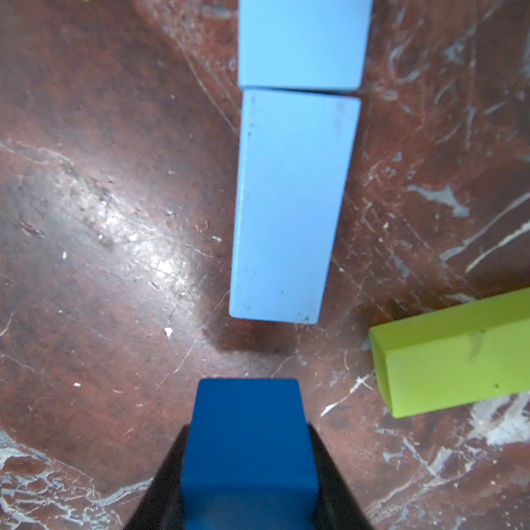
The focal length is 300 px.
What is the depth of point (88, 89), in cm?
8.5
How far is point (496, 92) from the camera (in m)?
0.08
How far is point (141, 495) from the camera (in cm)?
15.4
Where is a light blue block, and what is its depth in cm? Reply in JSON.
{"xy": [297, 127], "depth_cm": 7.4}
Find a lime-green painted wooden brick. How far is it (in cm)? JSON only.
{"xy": [495, 346], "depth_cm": 9.9}
